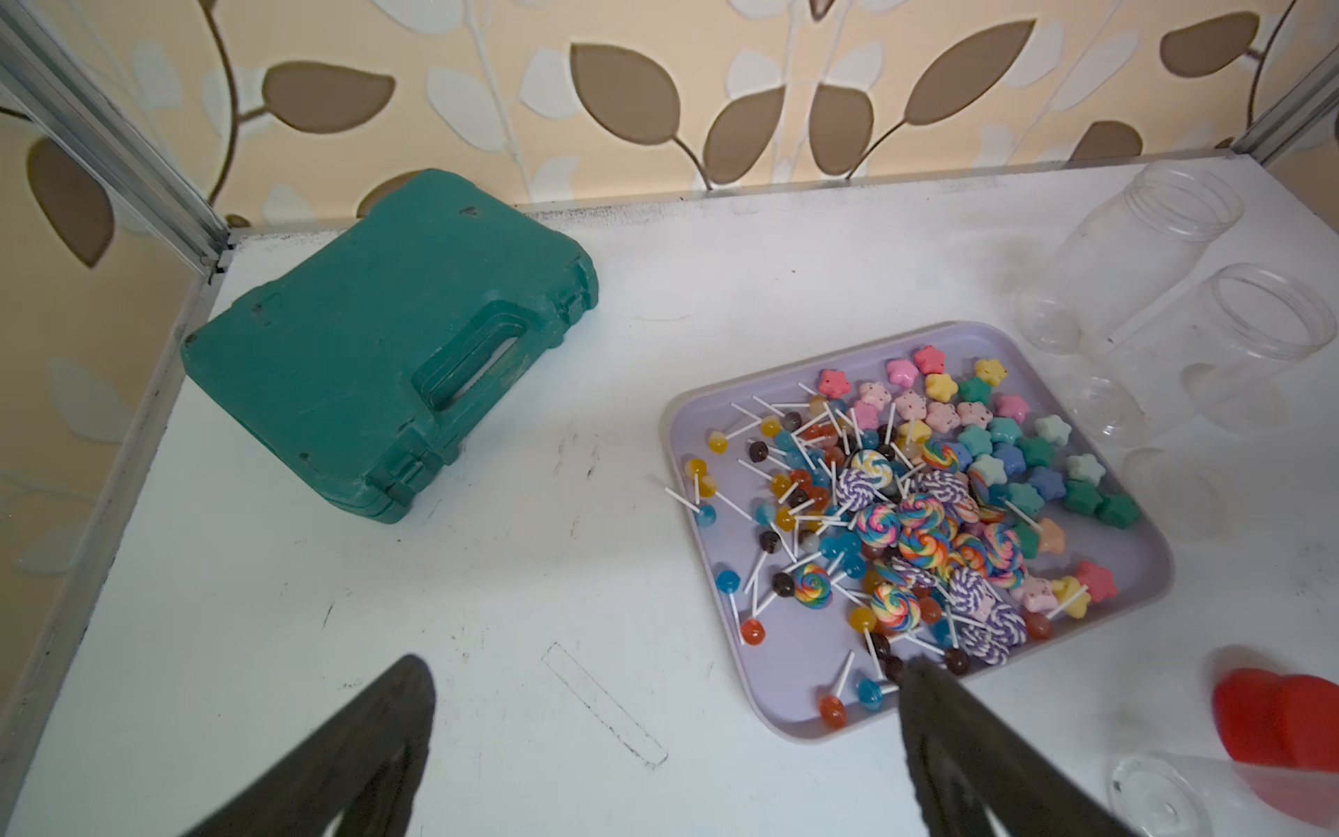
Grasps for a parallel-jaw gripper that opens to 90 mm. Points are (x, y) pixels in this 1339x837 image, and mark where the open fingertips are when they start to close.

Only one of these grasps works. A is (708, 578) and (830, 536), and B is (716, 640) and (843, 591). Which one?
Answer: B

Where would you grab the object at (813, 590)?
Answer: [[712, 628], [840, 581]]

